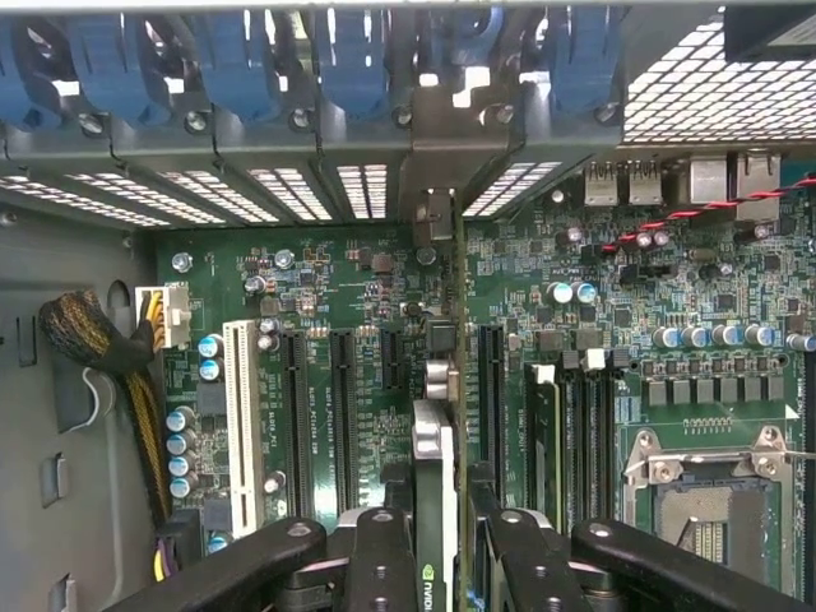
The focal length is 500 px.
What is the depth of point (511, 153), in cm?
10.8
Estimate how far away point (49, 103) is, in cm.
9.0
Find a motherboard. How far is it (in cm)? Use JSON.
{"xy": [635, 381], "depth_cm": 21.4}
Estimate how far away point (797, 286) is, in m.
0.21
